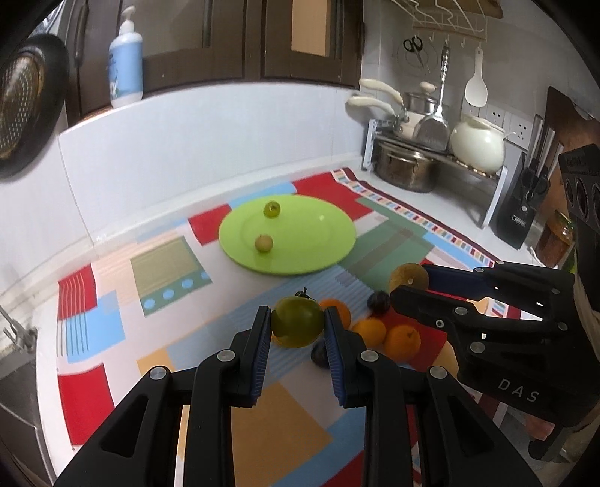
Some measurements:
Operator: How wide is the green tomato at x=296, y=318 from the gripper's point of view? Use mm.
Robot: about 27 mm
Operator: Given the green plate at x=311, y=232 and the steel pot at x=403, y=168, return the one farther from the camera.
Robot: the steel pot
